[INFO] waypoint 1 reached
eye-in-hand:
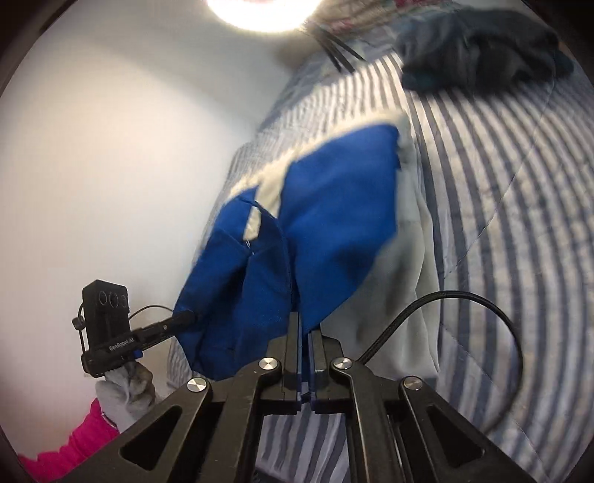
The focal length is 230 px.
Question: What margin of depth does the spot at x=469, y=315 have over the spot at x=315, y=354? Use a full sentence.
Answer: Subtracting the depth of the spot at x=315, y=354 from that of the spot at x=469, y=315 gives 3.2 centimetres.

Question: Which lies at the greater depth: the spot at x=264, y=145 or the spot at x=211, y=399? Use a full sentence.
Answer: Between the spot at x=264, y=145 and the spot at x=211, y=399, the more distant from the lens is the spot at x=264, y=145.

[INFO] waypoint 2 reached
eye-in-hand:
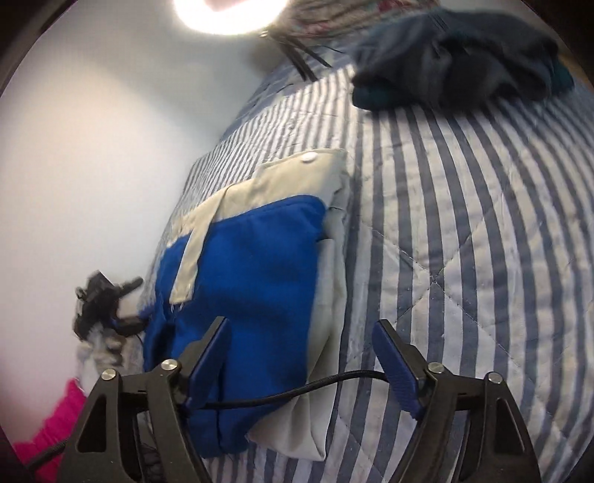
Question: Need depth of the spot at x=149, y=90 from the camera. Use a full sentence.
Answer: The camera is separated from the spot at x=149, y=90 by 45.1 centimetres.

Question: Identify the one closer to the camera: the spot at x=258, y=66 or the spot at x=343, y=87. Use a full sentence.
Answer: Weighing the spot at x=258, y=66 against the spot at x=343, y=87 for camera distance, the nearer is the spot at x=343, y=87.

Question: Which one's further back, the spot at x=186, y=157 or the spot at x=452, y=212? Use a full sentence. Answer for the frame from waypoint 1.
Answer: Comparing the spot at x=186, y=157 with the spot at x=452, y=212, the object at greater depth is the spot at x=186, y=157.

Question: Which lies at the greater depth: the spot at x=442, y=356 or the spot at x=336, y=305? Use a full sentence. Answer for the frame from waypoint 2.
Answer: Checking the spot at x=442, y=356 against the spot at x=336, y=305, the farther from the camera turns out to be the spot at x=336, y=305.

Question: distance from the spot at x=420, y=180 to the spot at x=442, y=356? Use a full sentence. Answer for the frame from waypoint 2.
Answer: distance from the spot at x=420, y=180 to the spot at x=442, y=356 is roughly 13.1 centimetres

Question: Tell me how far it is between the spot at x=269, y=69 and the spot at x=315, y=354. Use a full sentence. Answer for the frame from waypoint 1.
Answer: Measured in 3D, the distance from the spot at x=269, y=69 to the spot at x=315, y=354 is 109.9 centimetres.

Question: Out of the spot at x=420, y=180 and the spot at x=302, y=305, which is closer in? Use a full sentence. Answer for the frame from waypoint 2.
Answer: Depth-wise, of the spot at x=420, y=180 and the spot at x=302, y=305, the nearer is the spot at x=302, y=305.

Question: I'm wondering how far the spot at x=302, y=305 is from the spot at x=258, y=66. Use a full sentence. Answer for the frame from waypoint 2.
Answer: The spot at x=258, y=66 and the spot at x=302, y=305 are 117.0 centimetres apart.

